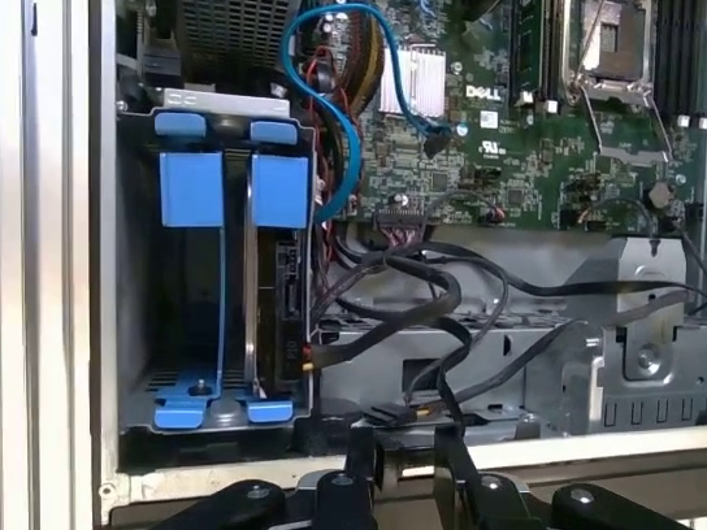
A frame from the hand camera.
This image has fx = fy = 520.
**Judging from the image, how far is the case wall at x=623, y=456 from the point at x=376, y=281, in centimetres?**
18.4

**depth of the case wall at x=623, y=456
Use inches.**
8.6

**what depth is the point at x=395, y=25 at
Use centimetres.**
34.2

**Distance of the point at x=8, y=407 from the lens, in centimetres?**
30.3

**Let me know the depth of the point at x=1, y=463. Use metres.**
0.301

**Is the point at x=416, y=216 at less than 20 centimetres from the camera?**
no

